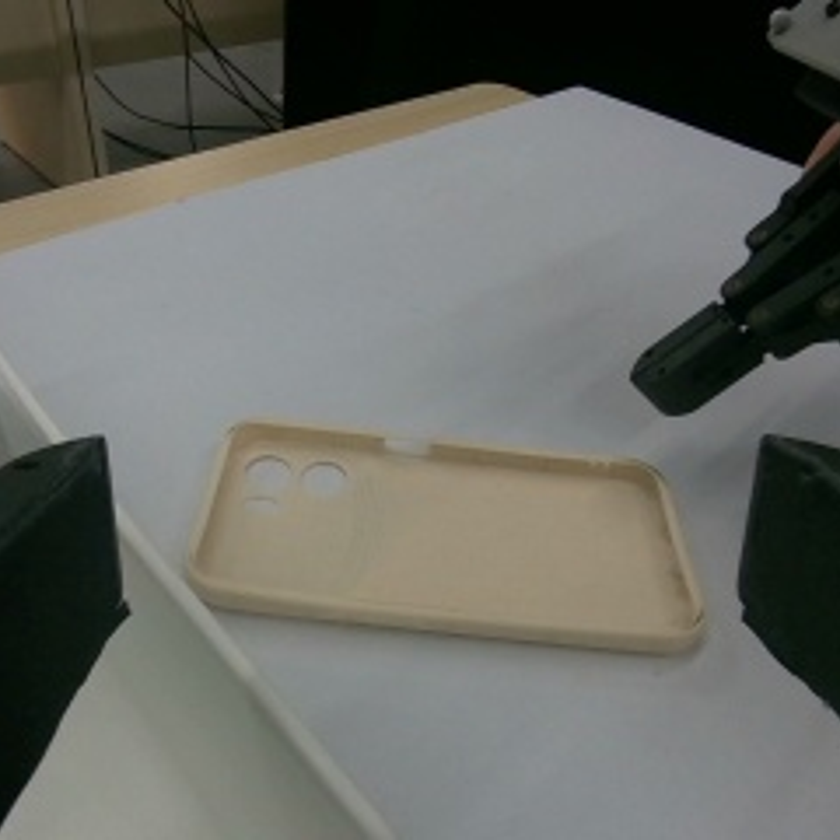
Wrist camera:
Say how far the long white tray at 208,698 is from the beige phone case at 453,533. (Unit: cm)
13.8 cm
